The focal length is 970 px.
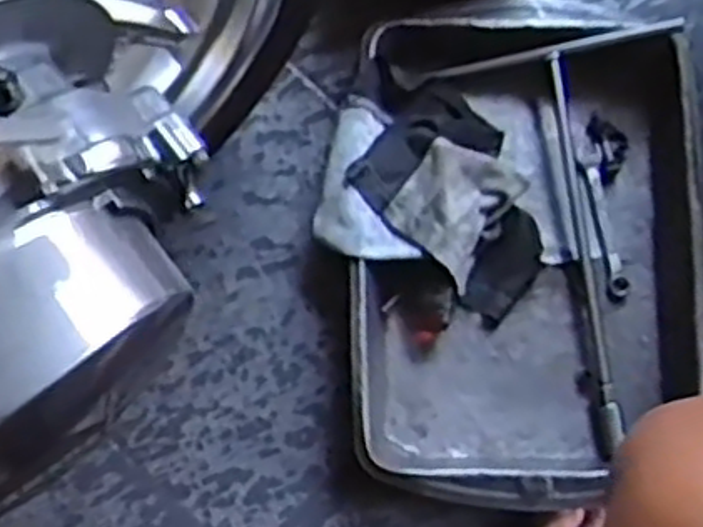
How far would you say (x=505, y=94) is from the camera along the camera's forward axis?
75.2 centimetres

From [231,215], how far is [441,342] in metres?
0.185

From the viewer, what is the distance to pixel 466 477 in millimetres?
646

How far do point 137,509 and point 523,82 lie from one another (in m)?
0.428

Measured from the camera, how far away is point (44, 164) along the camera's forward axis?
1.371 ft

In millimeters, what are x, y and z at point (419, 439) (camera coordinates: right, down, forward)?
(49, 127, 694)

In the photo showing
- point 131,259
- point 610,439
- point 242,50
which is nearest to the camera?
point 131,259

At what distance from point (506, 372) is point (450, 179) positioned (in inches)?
5.84

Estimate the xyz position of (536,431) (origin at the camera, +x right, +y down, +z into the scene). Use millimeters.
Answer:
(135, 122, 699)

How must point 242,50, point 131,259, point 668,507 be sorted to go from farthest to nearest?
1. point 242,50
2. point 131,259
3. point 668,507

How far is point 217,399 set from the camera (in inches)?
27.95

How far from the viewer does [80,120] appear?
0.443m

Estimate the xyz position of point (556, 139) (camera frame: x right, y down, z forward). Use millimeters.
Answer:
(156, -94, 733)

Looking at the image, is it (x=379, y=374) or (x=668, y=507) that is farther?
(x=379, y=374)

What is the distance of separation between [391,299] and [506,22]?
219 mm

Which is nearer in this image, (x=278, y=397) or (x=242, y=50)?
(x=242, y=50)

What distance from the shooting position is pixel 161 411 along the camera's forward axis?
2.323 feet

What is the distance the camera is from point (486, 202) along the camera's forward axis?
2.269ft

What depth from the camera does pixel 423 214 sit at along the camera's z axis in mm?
684

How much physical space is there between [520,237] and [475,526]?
0.210 meters

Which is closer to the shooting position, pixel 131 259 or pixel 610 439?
pixel 131 259

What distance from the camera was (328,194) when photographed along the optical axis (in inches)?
27.21

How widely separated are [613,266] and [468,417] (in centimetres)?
15.6
